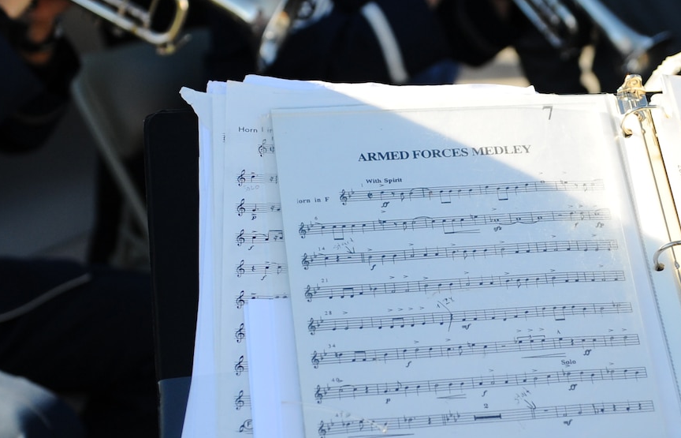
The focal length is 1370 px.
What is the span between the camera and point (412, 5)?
2761mm

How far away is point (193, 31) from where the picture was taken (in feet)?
9.78

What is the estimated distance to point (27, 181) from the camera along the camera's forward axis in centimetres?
376

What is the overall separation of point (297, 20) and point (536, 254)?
4.82ft

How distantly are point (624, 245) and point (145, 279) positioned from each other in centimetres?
133

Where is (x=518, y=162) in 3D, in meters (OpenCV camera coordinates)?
(0.18, -0.06, 1.40)

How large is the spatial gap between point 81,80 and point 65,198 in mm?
1140

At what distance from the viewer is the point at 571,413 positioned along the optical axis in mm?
1280

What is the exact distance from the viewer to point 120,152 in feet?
9.35

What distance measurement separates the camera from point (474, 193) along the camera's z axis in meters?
1.37

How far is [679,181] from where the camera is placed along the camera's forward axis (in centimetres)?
139

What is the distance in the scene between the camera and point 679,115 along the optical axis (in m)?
1.42

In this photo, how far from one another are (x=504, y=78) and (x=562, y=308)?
4503 mm

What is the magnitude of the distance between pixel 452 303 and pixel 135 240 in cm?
181

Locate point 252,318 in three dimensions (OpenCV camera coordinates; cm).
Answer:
(-8, 9, 132)

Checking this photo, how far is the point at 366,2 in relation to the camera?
2.93 meters

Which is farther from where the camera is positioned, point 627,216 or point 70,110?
point 70,110

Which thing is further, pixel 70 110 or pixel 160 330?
pixel 70 110

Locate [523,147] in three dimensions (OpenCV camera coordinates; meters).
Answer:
(0.19, -0.07, 1.41)

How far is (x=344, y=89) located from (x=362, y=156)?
3.9 inches
